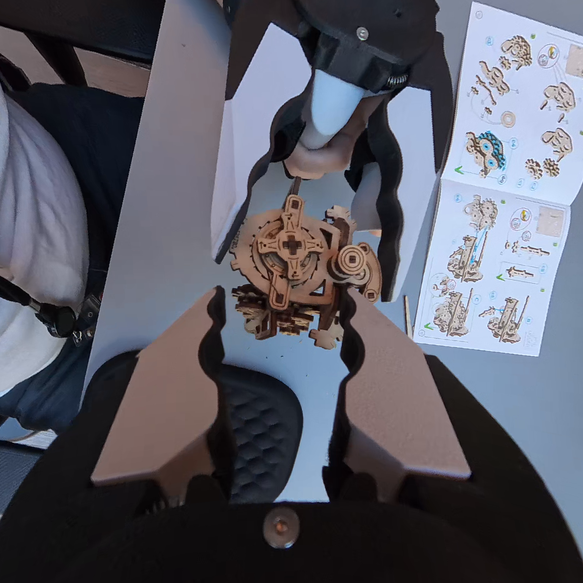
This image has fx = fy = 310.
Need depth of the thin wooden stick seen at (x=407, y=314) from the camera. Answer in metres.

Approximately 0.289 m

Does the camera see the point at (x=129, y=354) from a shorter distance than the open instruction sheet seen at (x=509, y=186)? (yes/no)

Yes

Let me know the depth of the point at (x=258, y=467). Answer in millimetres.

Approximately 254 mm

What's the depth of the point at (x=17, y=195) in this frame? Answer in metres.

Approximately 0.258 m

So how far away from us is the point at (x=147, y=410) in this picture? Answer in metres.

Approximately 0.072 m

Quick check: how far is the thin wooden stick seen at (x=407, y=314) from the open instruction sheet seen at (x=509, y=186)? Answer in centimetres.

Approximately 15.6 cm

